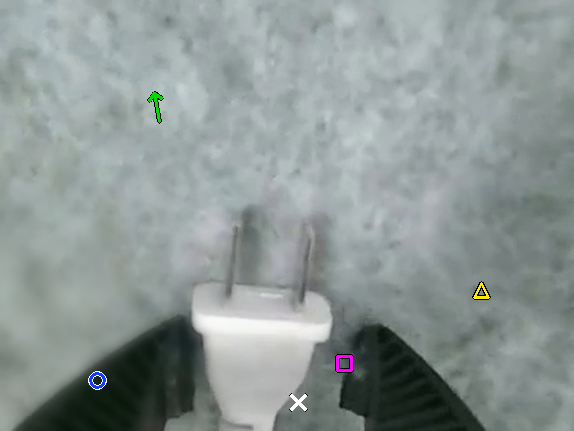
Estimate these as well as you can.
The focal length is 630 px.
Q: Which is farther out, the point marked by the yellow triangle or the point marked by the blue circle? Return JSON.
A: {"answer": "point marked by the yellow triangle"}
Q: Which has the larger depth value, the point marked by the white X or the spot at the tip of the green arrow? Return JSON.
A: {"answer": "point marked by the white X"}
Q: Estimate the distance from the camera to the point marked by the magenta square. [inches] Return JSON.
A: {"answer_in": 5.1}
